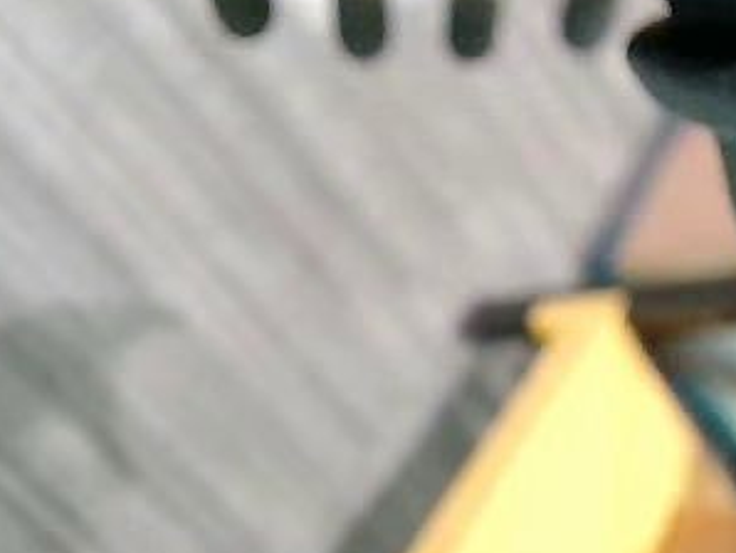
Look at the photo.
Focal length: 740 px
<question>Are the camera and the point at column 184, row 60 separated by more than 0.3 m? (Y/N)</question>
<answer>Y</answer>
<question>Are the camera and the point at column 272, row 334 separated by more than 0.3 m? (Y/N)</question>
<answer>Y</answer>
<question>Are the camera and the point at column 490, row 356 separated by more than 1 m? (Y/N)</question>
<answer>N</answer>
<question>Are the camera and the point at column 564, row 285 separated by more than 0.4 m? (Y/N)</question>
<answer>Y</answer>
<question>Are the camera and the point at column 589, row 428 separated by more than 1 m? (Y/N)</question>
<answer>N</answer>
<question>Are the camera and the point at column 337, row 97 separated by more than 0.51 m? (Y/N)</question>
<answer>Y</answer>
